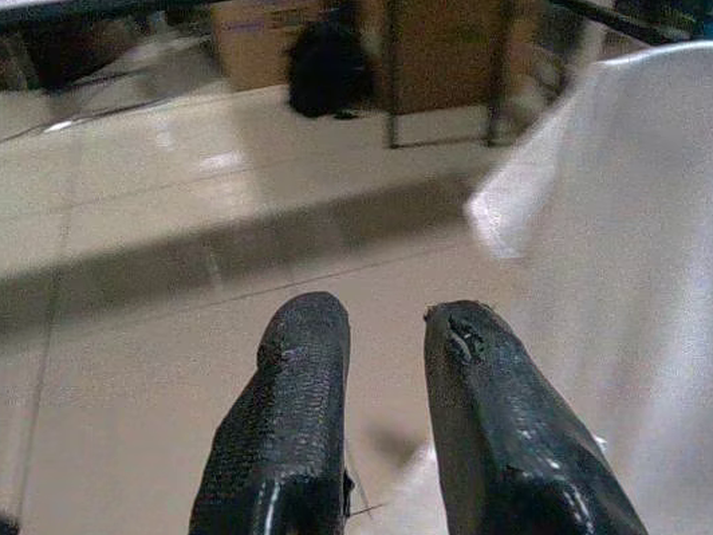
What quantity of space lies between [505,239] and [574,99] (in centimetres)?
12.3

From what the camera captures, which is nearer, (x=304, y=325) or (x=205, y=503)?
(x=205, y=503)

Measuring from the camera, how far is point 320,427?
0.204ft

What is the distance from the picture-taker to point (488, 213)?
482mm

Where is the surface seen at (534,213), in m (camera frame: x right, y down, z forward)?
(0.144, -0.043, 0.450)

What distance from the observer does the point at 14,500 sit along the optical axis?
2.872ft

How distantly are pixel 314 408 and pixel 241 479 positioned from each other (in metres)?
0.012

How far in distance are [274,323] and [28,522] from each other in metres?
0.999

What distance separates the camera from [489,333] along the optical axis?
7.8 centimetres

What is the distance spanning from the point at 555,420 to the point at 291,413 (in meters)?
0.030

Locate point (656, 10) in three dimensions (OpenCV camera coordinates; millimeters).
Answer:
(543, -467, 1017)

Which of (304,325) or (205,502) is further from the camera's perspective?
(304,325)

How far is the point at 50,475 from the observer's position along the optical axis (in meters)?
0.902

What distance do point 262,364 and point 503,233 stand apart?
422 millimetres

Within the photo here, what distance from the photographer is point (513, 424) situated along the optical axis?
0.205 ft

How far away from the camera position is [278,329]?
80mm

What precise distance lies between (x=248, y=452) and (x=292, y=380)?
0.011 meters

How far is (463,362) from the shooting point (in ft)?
0.244

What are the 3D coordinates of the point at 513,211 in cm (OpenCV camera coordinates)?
(13.1, -4.7, 46.3)

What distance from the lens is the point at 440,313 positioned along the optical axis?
0.090m
